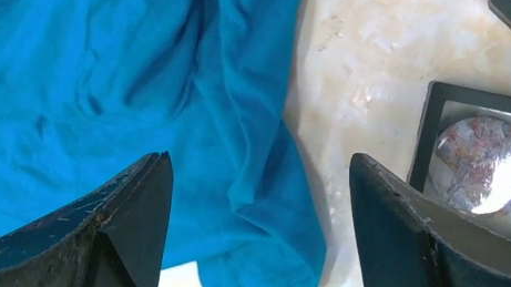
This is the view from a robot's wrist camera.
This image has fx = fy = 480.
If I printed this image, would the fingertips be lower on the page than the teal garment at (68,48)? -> Yes
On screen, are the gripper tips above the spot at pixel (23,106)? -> No
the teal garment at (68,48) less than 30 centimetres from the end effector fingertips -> Yes
